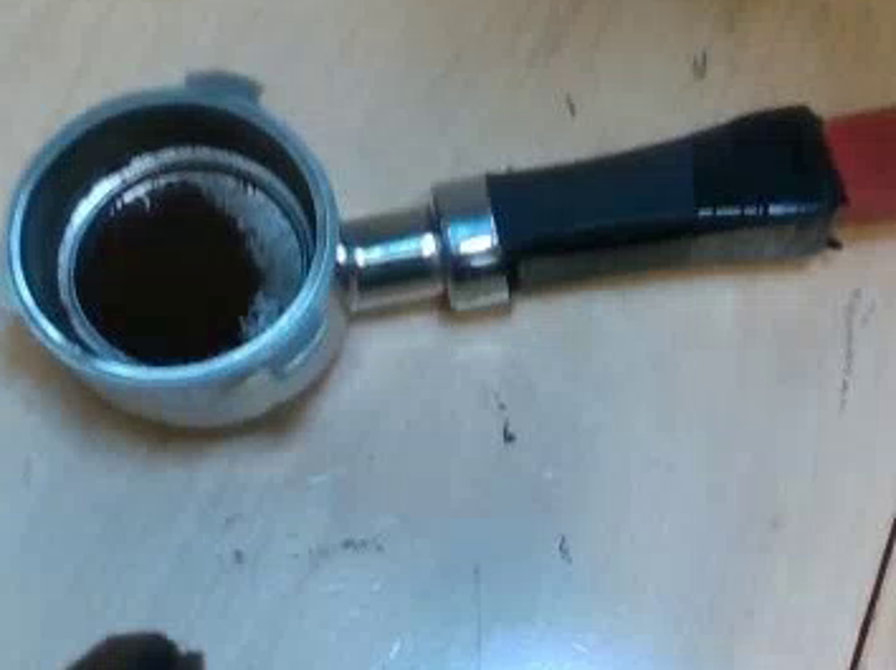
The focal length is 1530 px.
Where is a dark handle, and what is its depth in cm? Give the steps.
Location: (742, 190)
Endpoints: (503, 248), (833, 171)
Span in pixels = √((833 - 503)² + (248 - 171)²) = 339 px
Real span ≈ 7.0 cm
Distance from the camera = focal length × real span / span in pixels = 1530 × 7.0 / 339 = 31.6 cm
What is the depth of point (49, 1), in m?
0.33
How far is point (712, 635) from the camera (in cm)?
30.1
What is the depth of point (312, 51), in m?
0.34
